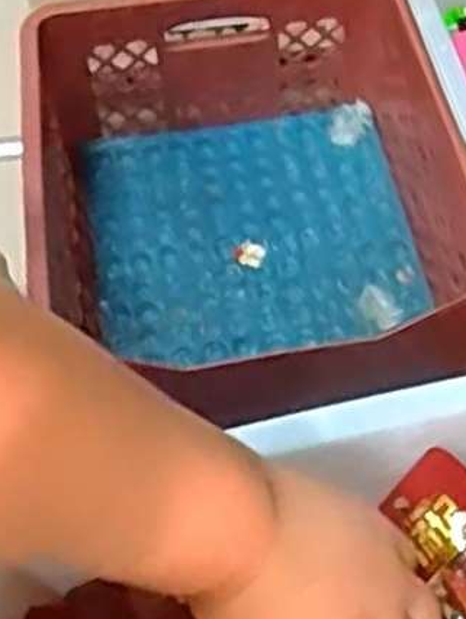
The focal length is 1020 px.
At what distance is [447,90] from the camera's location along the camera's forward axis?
0.74 m

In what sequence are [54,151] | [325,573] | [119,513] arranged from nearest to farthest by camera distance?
[119,513]
[325,573]
[54,151]

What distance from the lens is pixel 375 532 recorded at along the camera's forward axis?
0.46 metres

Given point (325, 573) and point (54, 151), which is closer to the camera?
point (325, 573)

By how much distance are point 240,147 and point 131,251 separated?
0.523ft

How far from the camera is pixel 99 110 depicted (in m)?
0.94

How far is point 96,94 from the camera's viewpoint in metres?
0.94

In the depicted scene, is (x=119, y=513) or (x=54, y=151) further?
(x=54, y=151)

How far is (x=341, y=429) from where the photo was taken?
0.52 m

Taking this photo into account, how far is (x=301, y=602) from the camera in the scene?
0.43m

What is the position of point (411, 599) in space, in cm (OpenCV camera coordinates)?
(7.8, 12.6, 46.4)

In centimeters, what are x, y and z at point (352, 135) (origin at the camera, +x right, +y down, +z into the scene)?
(11.5, -16.8, 97.4)

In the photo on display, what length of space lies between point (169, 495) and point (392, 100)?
0.65 metres

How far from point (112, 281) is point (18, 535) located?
1.921ft

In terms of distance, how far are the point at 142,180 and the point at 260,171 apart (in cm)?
11.5

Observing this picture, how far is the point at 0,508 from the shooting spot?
1.044 ft

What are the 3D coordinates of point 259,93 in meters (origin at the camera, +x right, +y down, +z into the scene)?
(0.026, -0.214, 0.998)

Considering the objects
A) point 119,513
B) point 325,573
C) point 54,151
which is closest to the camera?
point 119,513

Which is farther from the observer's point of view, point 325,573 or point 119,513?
point 325,573

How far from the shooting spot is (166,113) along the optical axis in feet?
3.36

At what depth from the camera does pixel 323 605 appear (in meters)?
0.44

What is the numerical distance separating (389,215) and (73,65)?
12.77 inches

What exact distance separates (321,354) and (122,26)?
34.6cm
